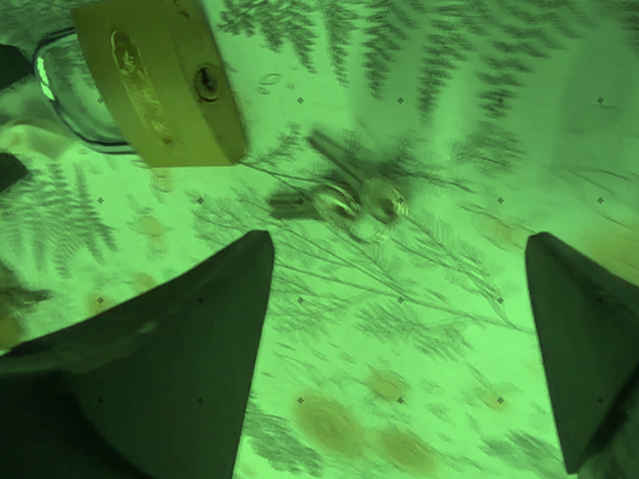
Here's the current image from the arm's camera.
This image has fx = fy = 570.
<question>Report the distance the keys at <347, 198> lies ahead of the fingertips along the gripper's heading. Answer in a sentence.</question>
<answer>The approach-axis offset between the TCP and the keys at <347, 198> is 4.3 cm.</answer>
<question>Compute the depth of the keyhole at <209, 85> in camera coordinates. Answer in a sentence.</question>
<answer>The keyhole at <209, 85> sits 20.1 cm from the camera.</answer>
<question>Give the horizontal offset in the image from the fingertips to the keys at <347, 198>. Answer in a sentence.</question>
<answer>To be in line with the keys at <347, 198>, the fingertips should slide 1.9 cm to the left.</answer>
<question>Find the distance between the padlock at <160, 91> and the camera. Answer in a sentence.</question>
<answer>The padlock at <160, 91> has a depth from the camera of 20.2 cm.</answer>
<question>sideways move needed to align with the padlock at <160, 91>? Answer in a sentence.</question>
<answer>Lining my fingers up with the padlock at <160, 91> takes a sideways move of 8.5 cm to the left.</answer>
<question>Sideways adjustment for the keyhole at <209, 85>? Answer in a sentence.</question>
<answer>The TCP must translate sideways to align with the keyhole at <209, 85>, by 6.8 cm to the left.</answer>
